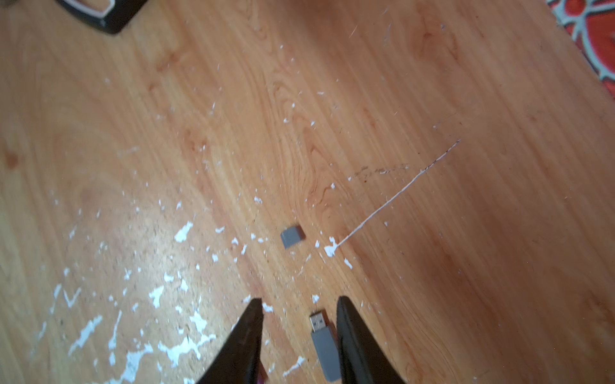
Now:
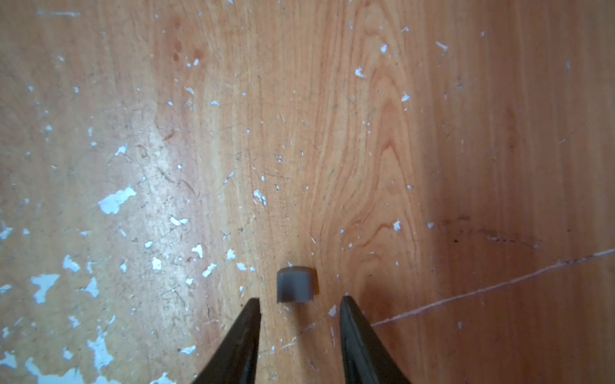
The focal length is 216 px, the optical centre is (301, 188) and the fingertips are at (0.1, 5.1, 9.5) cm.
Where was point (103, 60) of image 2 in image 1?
[156, 164]
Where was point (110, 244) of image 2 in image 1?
[186, 258]
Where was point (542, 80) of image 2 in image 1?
[374, 89]
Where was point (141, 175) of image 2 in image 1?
[192, 214]
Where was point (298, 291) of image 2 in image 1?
[295, 241]
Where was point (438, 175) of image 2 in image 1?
[343, 152]
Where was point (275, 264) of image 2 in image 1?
[278, 231]
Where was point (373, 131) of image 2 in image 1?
[303, 145]
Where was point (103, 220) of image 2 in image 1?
[179, 246]
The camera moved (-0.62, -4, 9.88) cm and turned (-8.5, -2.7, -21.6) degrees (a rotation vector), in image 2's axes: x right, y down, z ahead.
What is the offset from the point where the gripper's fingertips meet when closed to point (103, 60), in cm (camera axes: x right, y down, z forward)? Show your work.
Match in image 1: (156, 164)
Lens distortion: small
With the camera's turn undone = (156, 164) rotated by (8.5, 2.7, 21.6) degrees = (189, 81)
Shift in x = 189 - 103 = 86 px
Pixels from centre = 189 - 301 = -112 px
Depth = (focal length × move right - pixels from centre × move ahead) / shift = (216 × (-0.62) - (-112) × 9.88) / 86 = (-133.92 - (-1106.56)) / 86 = 972.64 / 86 = 11.3 cm
Right of the camera ≈ -10.4 cm
Down from the camera ≈ -6.3 cm
Offset = (right, down, depth) - fingertips = (-10.4, -6.3, 11.3) - (0.1, 5.1, 9.5) = (-10.5, -11.4, 1.8) cm
Between the fingers? no
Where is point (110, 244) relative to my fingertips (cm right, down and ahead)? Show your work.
Match in image 1: (186, 258)
Lens distortion: small
With the camera's turn undone = (186, 258) rotated by (8.5, 2.7, 21.6) degrees = (190, 181)
Shift in x = 190 - 110 = 80 px
Pixels from centre = 190 - 301 = -111 px
Depth = (focal length × move right - pixels from centre × move ahead) / shift = (216 × (-0.62) - (-111) × 9.88) / 80 = (-133.92 - (-1096.68)) / 80 = 962.76 / 80 = 12.0 cm
Right of the camera ≈ -10.7 cm
Down from the camera ≈ 3.0 cm
Offset = (right, down, depth) - fingertips = (-10.7, 3.0, 12.0) - (0.1, 5.1, 9.5) = (-10.8, -2.1, 2.5) cm
Between the fingers? no
